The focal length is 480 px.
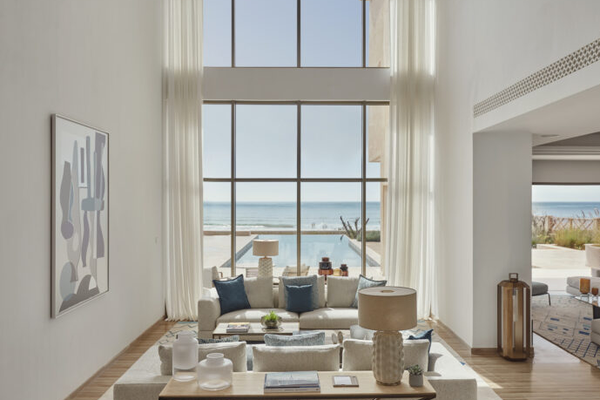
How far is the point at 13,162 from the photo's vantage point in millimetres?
3961

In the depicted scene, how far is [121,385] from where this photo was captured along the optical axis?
11.9 ft

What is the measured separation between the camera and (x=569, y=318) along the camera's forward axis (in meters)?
8.16

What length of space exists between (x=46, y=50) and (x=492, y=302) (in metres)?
5.96

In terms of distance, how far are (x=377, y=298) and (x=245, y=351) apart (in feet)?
3.90

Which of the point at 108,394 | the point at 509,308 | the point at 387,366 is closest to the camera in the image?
the point at 387,366

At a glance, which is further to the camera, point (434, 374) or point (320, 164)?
point (320, 164)

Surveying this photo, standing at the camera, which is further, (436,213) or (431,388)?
(436,213)

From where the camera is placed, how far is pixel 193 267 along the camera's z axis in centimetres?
840

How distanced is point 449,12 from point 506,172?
9.20ft

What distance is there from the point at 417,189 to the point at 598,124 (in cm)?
318

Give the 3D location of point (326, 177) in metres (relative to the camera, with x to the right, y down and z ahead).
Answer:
(0.49, -0.41, 8.77)

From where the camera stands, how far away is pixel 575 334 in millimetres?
7193

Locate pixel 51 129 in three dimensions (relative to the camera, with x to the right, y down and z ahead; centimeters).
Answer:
(-231, -66, 457)

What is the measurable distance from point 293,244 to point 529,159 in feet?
14.0

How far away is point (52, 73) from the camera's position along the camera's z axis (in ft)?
15.2

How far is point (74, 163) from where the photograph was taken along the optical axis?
16.3 feet

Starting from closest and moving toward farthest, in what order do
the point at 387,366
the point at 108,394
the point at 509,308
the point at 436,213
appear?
the point at 387,366 → the point at 108,394 → the point at 509,308 → the point at 436,213

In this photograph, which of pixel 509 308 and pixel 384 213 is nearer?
pixel 509 308

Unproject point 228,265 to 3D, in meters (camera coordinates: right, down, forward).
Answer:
(-1.30, 1.19, 8.87)

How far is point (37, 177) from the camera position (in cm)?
433

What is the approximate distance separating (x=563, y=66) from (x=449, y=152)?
11.2ft

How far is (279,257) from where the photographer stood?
29.3ft
